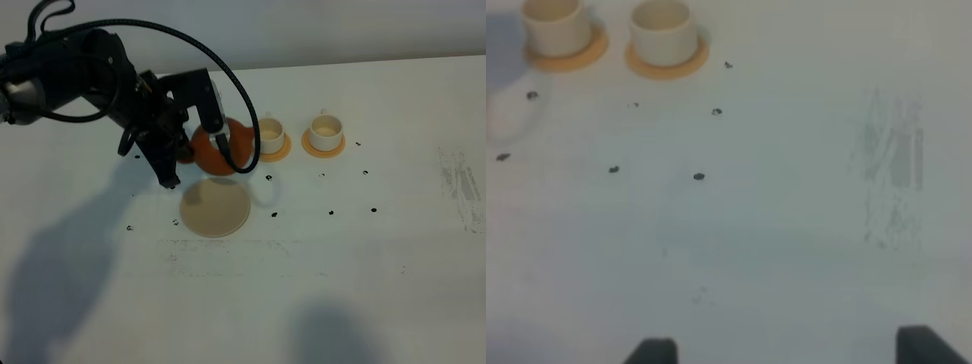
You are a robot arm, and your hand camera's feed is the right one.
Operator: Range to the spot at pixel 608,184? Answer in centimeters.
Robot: Somewhere near 47.7 cm.
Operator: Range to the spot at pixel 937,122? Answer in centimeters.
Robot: Somewhere near 50.0 cm.
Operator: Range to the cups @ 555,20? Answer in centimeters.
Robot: Somewhere near 57.6 cm.
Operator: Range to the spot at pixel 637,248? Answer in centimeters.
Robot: Somewhere near 43.5 cm.
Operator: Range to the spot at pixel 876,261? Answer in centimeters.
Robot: Somewhere near 41.4 cm.
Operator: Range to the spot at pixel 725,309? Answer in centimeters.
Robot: Somewhere near 39.8 cm.
